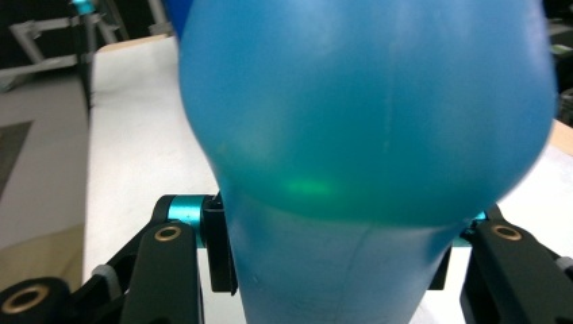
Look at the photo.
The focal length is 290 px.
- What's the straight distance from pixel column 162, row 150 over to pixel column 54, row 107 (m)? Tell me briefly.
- 1.795 meters
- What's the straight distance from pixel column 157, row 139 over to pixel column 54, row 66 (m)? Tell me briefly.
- 2.011 meters
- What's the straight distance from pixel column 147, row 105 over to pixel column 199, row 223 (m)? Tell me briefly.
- 0.400 meters
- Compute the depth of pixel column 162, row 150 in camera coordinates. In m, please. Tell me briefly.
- About 0.356 meters from the camera.
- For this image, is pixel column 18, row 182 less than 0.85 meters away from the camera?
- No
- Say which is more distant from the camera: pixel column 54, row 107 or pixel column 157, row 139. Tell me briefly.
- Farther: pixel column 54, row 107
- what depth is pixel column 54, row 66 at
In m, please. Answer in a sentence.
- Pixel column 54, row 66 sits about 1.817 meters away.
